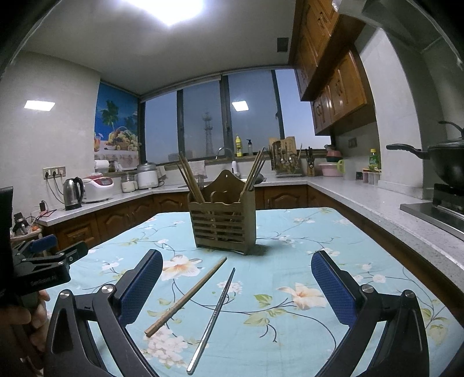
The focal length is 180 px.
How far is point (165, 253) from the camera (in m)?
0.402
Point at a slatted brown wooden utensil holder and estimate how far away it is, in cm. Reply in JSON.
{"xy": [226, 225], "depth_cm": 38.7}
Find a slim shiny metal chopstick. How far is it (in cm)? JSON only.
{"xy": [208, 330], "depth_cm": 17.3}
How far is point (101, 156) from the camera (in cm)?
159.5
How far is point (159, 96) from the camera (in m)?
2.160
